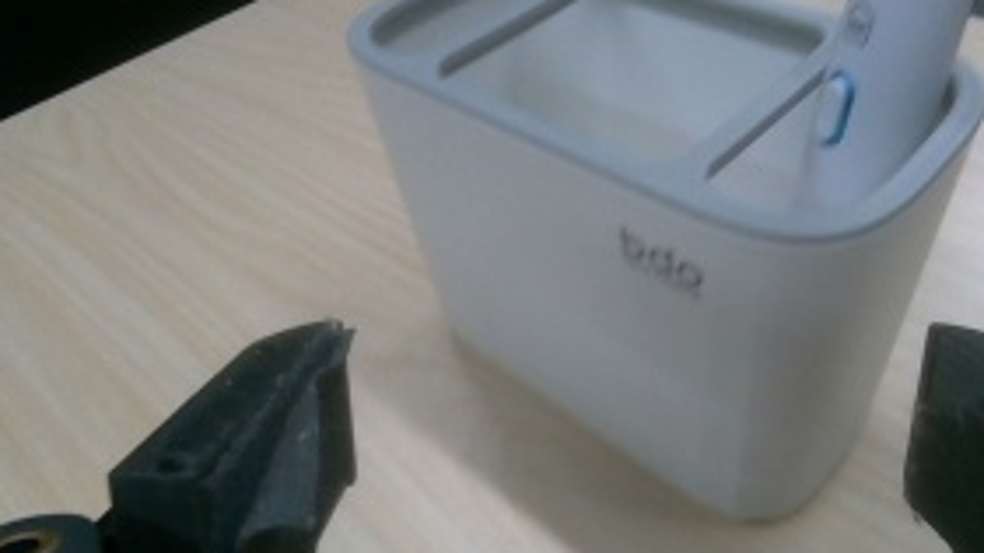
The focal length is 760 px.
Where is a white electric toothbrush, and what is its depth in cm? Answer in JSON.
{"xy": [898, 36], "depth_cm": 14.5}
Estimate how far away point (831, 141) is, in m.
0.161
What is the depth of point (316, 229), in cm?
32.3
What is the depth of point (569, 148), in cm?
15.4
